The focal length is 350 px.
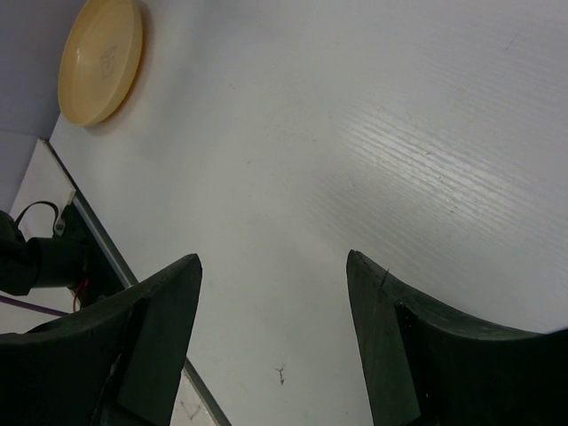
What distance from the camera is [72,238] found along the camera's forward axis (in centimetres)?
47.0

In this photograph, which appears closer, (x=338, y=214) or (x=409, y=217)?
(x=409, y=217)

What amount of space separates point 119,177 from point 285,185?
0.269 metres

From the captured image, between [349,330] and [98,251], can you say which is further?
[98,251]

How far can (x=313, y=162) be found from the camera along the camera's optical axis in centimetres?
28.0

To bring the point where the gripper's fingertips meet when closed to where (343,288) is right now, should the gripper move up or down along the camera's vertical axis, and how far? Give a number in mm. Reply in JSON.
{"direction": "down", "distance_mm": 34}

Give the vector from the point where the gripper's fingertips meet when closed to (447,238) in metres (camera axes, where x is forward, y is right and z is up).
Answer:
(0.066, 0.105, 0.005)

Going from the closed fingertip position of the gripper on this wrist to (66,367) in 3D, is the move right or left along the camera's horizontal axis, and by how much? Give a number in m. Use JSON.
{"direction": "left", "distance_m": 0.031}

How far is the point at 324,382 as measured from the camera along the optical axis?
25.3 cm

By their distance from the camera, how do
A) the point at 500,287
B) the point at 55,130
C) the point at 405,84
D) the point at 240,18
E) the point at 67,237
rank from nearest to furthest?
the point at 500,287
the point at 405,84
the point at 240,18
the point at 67,237
the point at 55,130

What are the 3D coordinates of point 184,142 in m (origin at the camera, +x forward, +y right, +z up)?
(0.381, -0.110, 0.080)

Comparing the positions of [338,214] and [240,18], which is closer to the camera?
[338,214]

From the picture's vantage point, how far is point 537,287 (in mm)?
186

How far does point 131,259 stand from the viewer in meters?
0.415

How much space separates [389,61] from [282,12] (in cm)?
12.6

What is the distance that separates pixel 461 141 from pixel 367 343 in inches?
6.27

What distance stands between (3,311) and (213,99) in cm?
57.7

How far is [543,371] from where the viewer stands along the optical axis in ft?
0.133

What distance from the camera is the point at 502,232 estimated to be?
19.8 cm

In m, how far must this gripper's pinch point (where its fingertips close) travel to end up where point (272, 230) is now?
0.149

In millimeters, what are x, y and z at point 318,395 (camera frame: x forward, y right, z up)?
(255, 24, -131)

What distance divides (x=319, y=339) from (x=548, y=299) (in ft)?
0.477

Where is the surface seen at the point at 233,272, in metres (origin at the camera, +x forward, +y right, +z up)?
(0.318, -0.047, -0.051)

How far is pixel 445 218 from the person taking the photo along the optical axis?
0.217 m

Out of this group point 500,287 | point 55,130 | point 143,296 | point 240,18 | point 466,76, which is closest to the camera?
point 143,296

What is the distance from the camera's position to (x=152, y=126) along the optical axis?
1.381ft

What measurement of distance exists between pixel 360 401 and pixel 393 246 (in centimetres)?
10.7
